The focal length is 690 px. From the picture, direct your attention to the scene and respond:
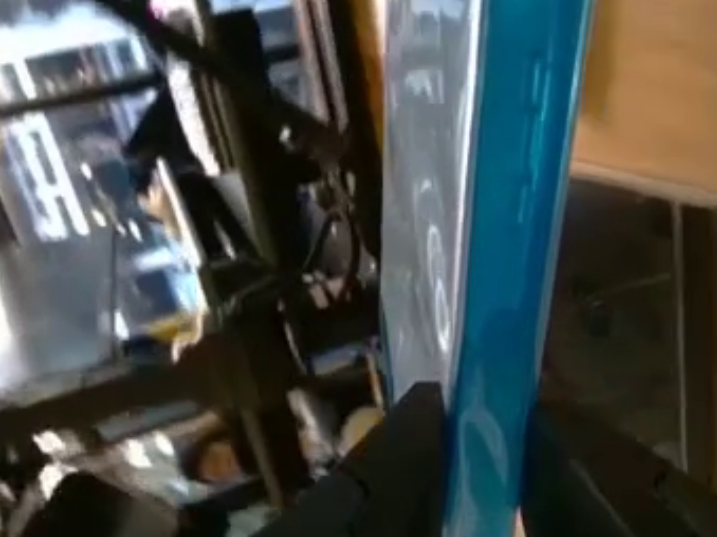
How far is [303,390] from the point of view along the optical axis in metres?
0.560

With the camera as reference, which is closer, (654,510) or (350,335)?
(654,510)

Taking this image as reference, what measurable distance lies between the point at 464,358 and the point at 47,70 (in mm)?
3286

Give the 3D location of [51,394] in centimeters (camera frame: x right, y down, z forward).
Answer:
(-23.1, 9.6, 53.1)

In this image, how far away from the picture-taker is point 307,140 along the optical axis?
507 mm

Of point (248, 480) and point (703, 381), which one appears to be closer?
point (703, 381)

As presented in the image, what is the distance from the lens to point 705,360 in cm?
22.7

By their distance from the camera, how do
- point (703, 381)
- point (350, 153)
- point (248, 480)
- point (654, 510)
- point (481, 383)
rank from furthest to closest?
point (248, 480) > point (350, 153) > point (703, 381) > point (481, 383) > point (654, 510)

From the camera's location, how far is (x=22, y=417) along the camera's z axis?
20.79 inches

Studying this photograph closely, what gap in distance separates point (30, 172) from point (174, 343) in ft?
9.465

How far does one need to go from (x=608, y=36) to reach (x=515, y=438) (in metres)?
0.189

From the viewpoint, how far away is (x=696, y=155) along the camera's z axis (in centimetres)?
20.9

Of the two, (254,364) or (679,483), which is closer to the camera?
(679,483)

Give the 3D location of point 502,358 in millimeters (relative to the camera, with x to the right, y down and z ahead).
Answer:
(18, 11, 85)

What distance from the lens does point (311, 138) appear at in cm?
50.8

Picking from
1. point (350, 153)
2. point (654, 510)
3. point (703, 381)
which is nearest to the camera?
point (654, 510)

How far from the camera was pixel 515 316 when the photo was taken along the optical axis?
3.29 inches

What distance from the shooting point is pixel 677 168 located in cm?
21.8

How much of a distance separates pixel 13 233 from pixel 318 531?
135.93 inches

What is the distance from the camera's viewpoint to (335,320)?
22.04 inches

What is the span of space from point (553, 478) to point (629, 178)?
188 millimetres

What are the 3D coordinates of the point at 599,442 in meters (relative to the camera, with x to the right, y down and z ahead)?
(0.028, 0.020, 0.076)

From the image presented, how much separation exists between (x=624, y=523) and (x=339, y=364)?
1.718 ft
